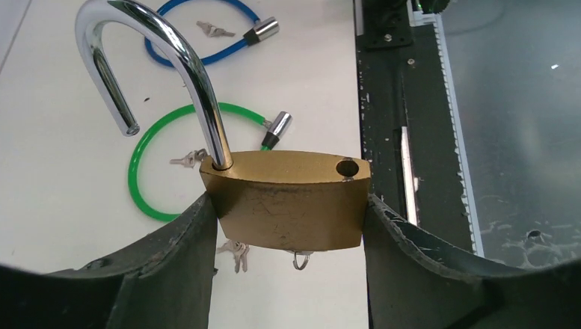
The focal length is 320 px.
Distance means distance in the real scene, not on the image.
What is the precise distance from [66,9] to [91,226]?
508 millimetres

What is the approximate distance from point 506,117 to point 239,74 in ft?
1.30

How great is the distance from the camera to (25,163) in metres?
0.56

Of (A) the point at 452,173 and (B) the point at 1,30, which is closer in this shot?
(A) the point at 452,173

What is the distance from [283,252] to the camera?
1.353ft

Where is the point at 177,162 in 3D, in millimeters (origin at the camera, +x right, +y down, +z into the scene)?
(-172, -3, 491)

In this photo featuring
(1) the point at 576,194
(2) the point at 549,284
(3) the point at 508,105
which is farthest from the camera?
(3) the point at 508,105

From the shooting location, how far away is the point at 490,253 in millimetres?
362

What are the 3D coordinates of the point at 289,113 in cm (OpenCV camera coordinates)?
(-0.1, -7.7, 48.5)

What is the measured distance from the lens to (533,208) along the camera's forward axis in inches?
14.56

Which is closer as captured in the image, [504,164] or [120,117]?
[120,117]

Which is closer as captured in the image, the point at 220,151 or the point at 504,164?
the point at 220,151

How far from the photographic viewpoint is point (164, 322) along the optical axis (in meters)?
0.08

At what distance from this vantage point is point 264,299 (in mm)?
397

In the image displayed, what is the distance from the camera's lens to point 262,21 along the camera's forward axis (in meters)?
0.56

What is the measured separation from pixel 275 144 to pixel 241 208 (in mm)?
338

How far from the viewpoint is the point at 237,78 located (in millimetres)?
529

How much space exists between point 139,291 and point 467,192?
0.41 metres

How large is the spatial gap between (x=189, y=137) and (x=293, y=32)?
0.25 meters

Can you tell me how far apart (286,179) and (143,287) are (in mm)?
63

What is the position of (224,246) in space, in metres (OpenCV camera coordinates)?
(-0.088, 0.109, 0.431)

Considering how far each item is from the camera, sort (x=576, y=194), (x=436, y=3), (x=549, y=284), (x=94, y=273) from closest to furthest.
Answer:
(x=549, y=284), (x=94, y=273), (x=576, y=194), (x=436, y=3)

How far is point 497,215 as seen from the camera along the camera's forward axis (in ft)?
1.23
